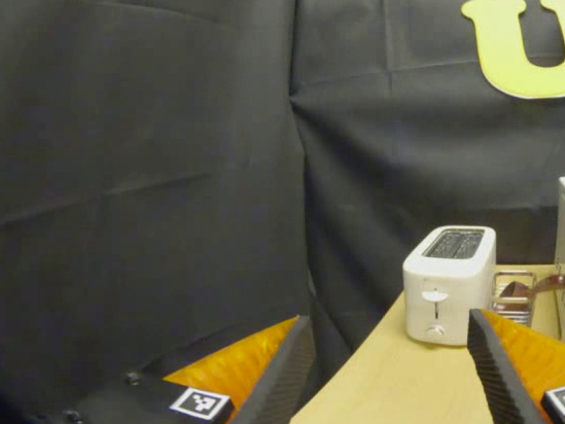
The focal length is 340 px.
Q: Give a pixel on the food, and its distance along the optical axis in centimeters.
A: I don't see the food anywhere in the frame.
Q: Give a pixel on the small rack, and its distance along the optical axis in centimeters.
A: (513, 297), 42.1 cm
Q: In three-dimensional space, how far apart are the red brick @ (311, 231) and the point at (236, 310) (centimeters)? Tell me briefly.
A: The camera can't see the red brick from here.
Q: what is distance between the white toaster @ (448, 281) and the point at (552, 206)
In centimeters, please. Tell me briefly.
A: Estimated: 43.4 cm.
